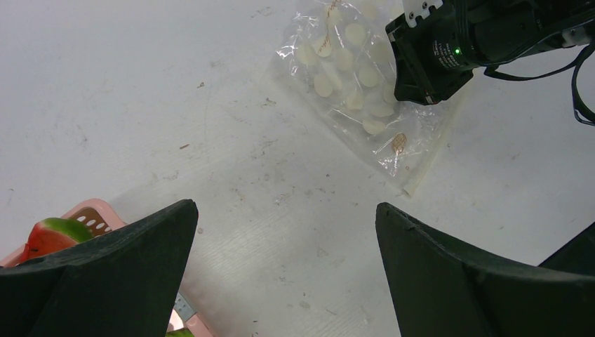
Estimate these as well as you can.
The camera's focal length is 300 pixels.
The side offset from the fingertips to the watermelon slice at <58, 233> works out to 19cm left.
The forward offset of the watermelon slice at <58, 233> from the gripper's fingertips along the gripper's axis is 3cm.
